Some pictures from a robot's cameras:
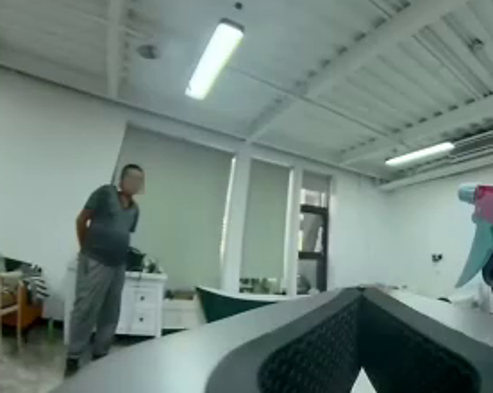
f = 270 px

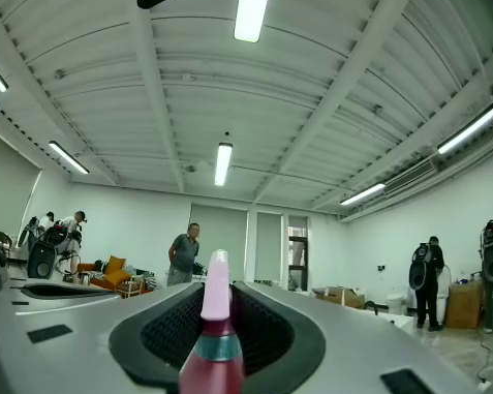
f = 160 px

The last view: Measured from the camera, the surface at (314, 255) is 13.7 feet away.
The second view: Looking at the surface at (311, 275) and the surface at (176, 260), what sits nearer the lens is the surface at (176, 260).
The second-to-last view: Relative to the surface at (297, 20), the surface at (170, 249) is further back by 6.2 feet.
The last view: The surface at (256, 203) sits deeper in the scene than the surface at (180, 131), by 7.3 feet.
